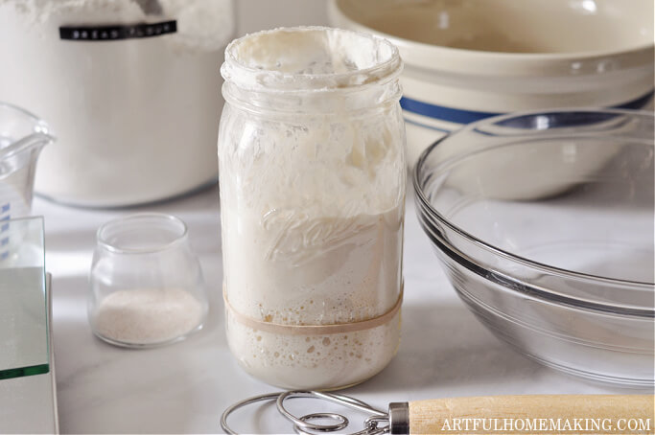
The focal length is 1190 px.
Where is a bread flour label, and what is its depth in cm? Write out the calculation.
Pixel: (117, 32)
Endpoints: (59, 34), (176, 28)
Size in pixels = √((176 − 59)² + (34 − 28)²) = 117 px
True size ≈ 7.4 cm
Depth = focal length × true size ÷ size in pixels = 1190 × 7.4 ÷ 117 = 75.3 cm
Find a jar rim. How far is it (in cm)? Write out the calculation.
Pixel: (311, 80)
Endpoints: (221, 68), (401, 60)
Size in pixels = √((401 − 221)² + (68 − 60)²) = 180 px
True size ≈ 8.8 cm
Depth = focal length × true size ÷ size in pixels = 1190 × 8.8 ÷ 180 = 58.2 cm
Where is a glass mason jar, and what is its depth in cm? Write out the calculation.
Pixel: (311, 205)
Endpoints: (311, 27), (314, 386)
Size in pixels = √((314 − 311)² + (386 − 27)²) = 359 px
True size ≈ 18.4 cm
Depth = focal length × true size ÷ size in pixels = 1190 × 18.4 ÷ 359 = 61.0 cm
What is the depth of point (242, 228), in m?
0.612
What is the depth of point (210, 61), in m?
0.807
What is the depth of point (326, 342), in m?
0.621
